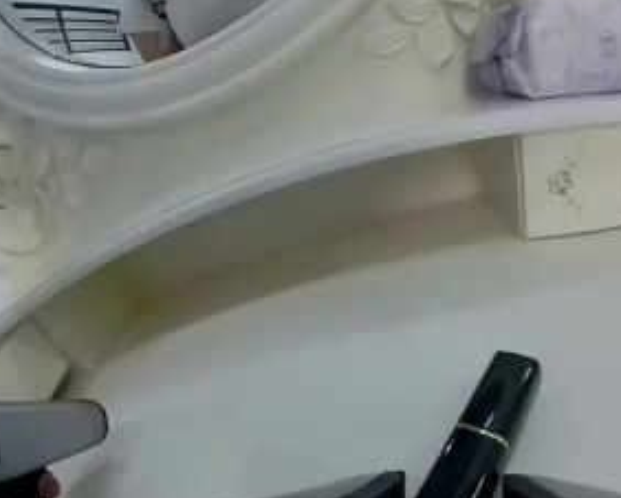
Which is closer: the lipstick located at x=474, y=441, the small shut drawer located at x=602, y=186? -> the lipstick
What's the camera depth reading for the spot at x=404, y=397? -> 5.3 inches
Compute the depth of the spot at x=406, y=201 in camera coordinates. -> 11.4 inches
If I'm looking through this camera, how far away is the spot at x=254, y=65? -> 10.1 inches
If you measured from the camera, would the spot at x=575, y=382 or the spot at x=230, y=287 be closer? -> the spot at x=575, y=382
